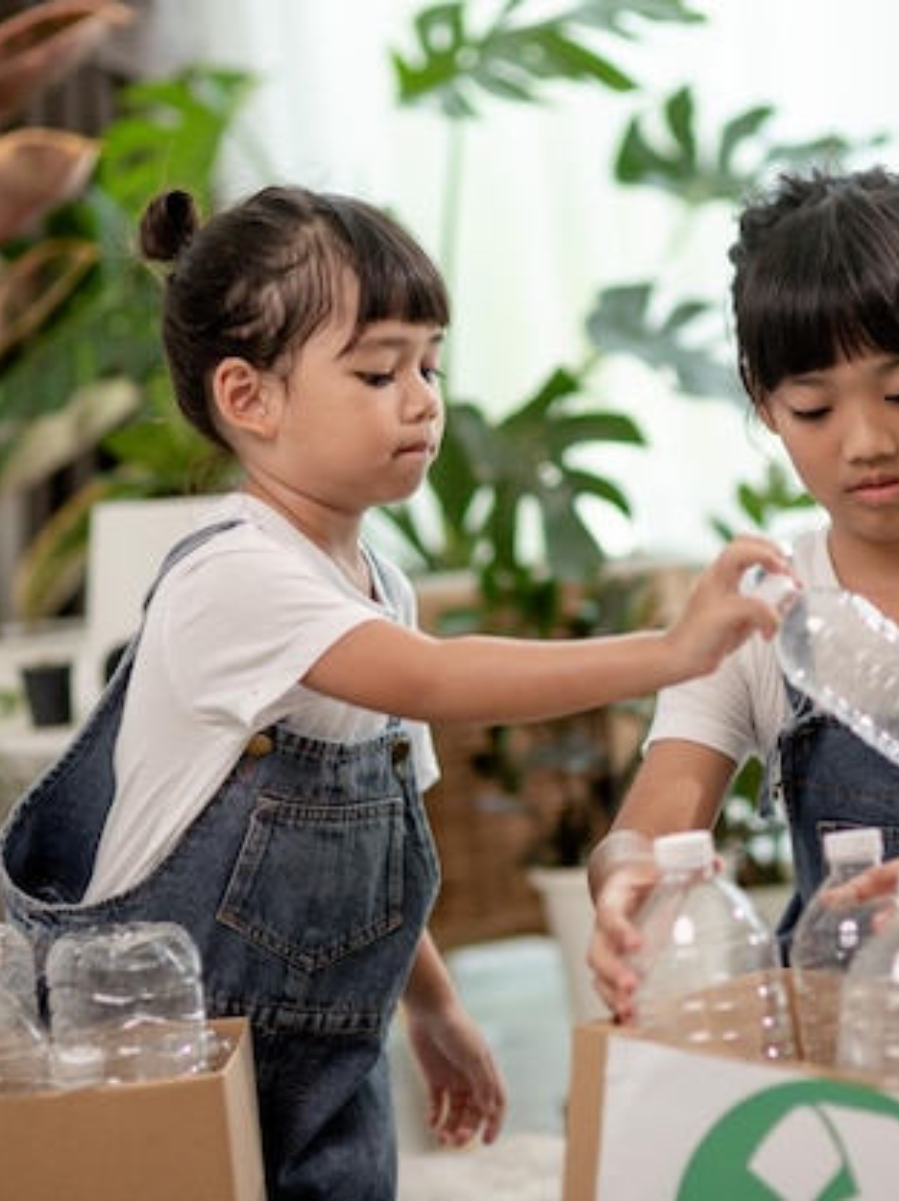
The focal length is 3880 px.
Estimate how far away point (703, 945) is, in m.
1.778
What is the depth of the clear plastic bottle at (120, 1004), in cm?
182.2
